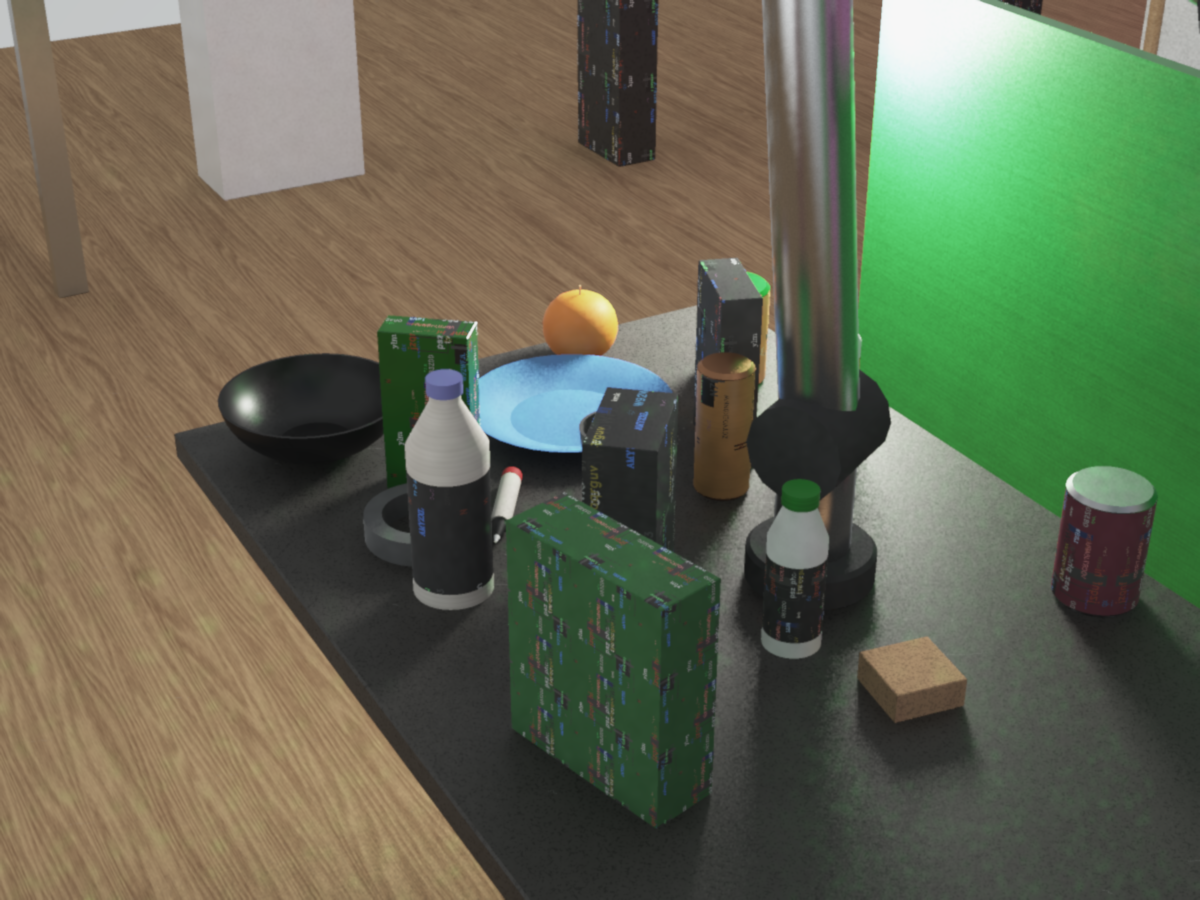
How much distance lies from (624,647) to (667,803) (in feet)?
0.421

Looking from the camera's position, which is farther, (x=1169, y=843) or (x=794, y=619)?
(x=794, y=619)

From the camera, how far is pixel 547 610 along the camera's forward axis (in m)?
1.258

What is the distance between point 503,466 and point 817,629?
0.410 meters

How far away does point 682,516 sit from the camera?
1.625 meters

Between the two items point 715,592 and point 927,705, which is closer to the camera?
point 715,592

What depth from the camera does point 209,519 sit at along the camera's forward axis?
3110 mm

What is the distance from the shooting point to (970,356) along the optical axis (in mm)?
2017

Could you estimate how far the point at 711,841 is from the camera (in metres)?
1.240

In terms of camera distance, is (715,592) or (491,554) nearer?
(715,592)

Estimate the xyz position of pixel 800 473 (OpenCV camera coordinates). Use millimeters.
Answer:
(164, 19, 1435)

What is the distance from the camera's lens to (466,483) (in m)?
1.436

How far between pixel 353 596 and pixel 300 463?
22.1 centimetres

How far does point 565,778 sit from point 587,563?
190 millimetres

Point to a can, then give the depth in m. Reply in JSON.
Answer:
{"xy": [1103, 541], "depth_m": 1.443}

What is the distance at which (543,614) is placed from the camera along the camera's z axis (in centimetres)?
126.3

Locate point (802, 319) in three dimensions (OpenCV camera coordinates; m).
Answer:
(0.161, -0.104, 1.388)

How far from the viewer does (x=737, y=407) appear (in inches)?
62.91
